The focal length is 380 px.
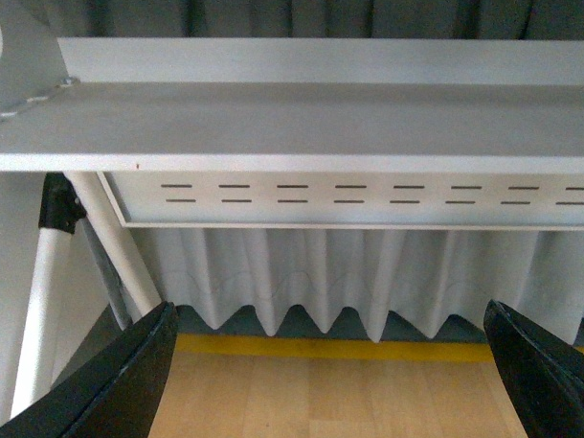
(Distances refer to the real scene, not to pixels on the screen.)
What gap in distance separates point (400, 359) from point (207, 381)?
404mm

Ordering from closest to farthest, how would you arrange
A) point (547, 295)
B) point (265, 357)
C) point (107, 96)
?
1. point (107, 96)
2. point (547, 295)
3. point (265, 357)

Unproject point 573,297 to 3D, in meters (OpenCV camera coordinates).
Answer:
(0.494, 0.138, 0.663)

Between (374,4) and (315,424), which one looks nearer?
(374,4)

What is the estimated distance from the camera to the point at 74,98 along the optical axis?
47.5 centimetres

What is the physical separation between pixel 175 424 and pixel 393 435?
383 mm

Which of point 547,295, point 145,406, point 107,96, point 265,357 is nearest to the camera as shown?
point 145,406

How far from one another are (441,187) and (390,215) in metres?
0.082

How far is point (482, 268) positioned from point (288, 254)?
1.196 feet

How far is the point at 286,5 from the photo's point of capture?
1.742 feet

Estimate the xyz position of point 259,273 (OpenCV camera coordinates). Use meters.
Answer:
(-0.061, 0.104, 0.725)

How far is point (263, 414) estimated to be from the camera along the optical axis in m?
0.687

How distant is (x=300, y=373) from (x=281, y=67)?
0.577 metres

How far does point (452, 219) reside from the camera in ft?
1.890

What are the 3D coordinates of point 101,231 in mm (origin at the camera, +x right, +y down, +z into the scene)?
(-290, 19, 579)

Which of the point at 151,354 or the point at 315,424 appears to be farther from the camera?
the point at 315,424

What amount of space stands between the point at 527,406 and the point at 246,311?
0.800 meters

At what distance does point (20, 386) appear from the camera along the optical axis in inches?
17.62

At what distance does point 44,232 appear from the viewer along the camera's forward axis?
526 mm

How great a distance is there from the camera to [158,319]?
0.088 m

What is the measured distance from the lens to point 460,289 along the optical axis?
74.2 centimetres

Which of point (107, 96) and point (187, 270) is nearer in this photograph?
point (107, 96)

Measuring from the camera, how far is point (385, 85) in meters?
0.548
